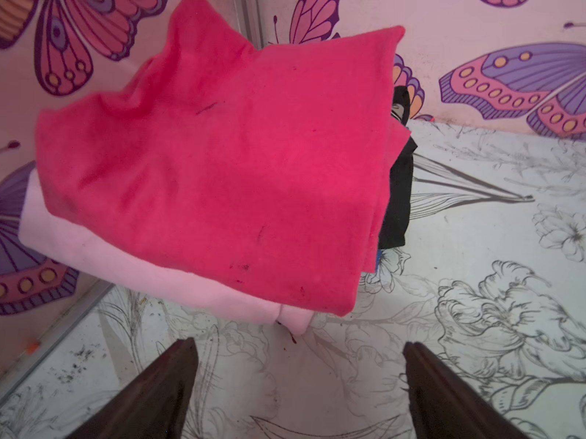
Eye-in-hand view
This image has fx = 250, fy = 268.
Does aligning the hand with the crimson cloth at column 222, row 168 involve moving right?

no

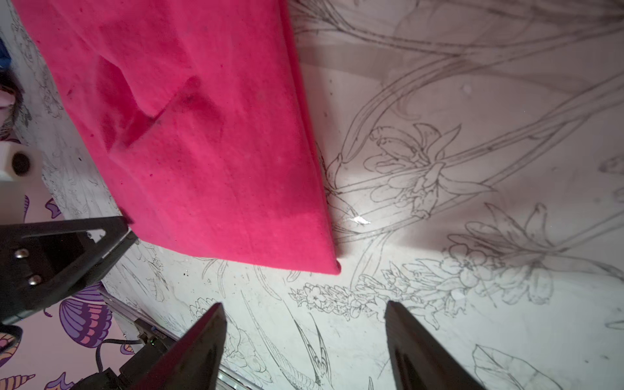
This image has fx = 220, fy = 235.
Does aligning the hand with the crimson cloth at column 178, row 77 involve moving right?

no

